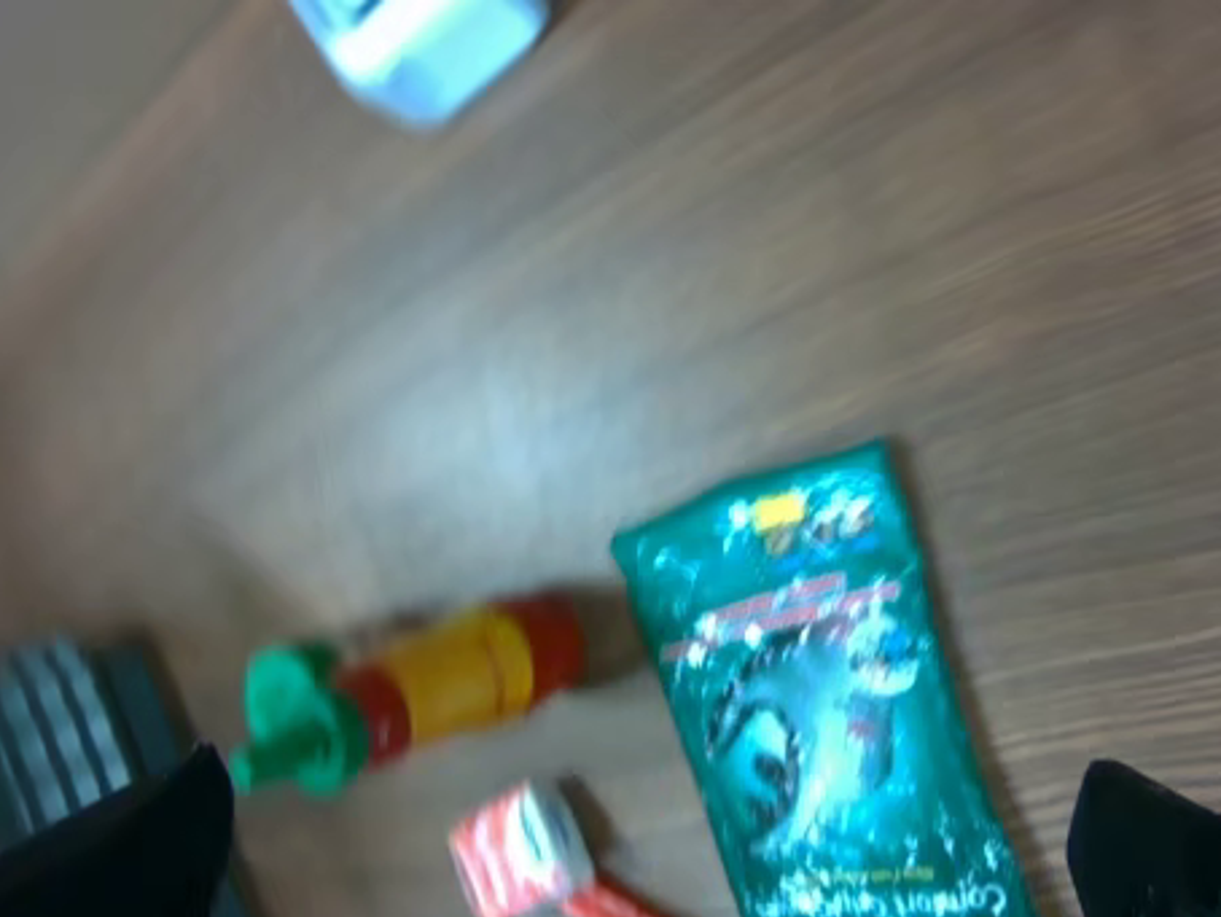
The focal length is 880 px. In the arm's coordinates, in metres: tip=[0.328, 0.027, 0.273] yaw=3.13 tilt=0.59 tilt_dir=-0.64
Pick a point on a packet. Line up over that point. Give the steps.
Packet: at (775, 574)
Going straight down, the gripper lands at: (1000, 511)
Error right in the picture ≈ -0.089 m
Error up in the picture ≈ -0.033 m
Picture right, in the arm's axes = (cos(yaw), sin(yaw)) = (cos(3.13), sin(3.13)) = (-1.000, 0.012)
Picture up, in the arm's axes = (-sin(yaw), cos(yaw)) = (-0.012, -1.000)
Move = error right × picture right + error up × picture up = -0.089 × (-1.000, 0.012) + (-0.033) × (-0.012, -1.000) = (0.089, 0.032) m
Target = tip + move = (0.328, 0.027) + (0.089, 0.032) = (0.417, 0.059) m
Length of the move = √(0.089² + 0.032²) = 0.095 m
Lined up to begin with (within 0.02 m)? 0.095 ≥ 0.02, so no
